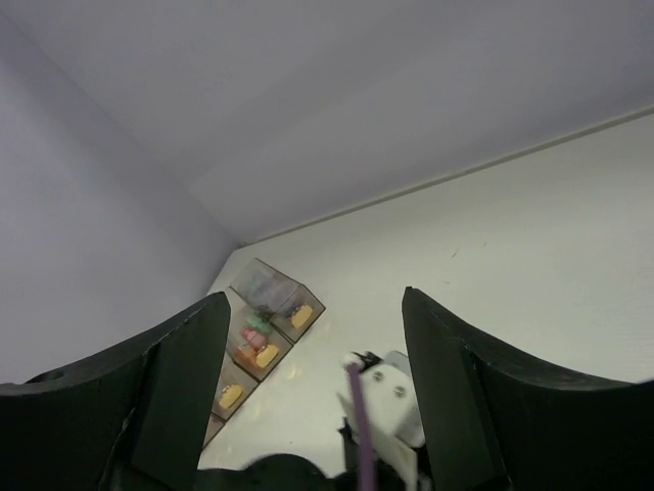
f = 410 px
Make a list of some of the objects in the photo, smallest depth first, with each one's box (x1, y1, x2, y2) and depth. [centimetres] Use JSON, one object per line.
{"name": "yellow object", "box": [219, 384, 243, 409], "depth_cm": 59.6}
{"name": "clear plastic box", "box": [212, 356, 258, 420], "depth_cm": 60.3}
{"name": "yellow object", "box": [255, 344, 279, 368], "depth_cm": 61.5}
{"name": "yellow object", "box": [290, 305, 314, 328], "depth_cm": 63.9}
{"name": "clear plastic box", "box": [231, 259, 325, 343], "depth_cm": 66.8}
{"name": "clear plastic box", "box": [226, 298, 291, 381], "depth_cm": 68.9}
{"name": "red object", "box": [240, 326, 268, 351], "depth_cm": 71.2}
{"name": "green object", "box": [246, 314, 273, 334], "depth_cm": 75.1}

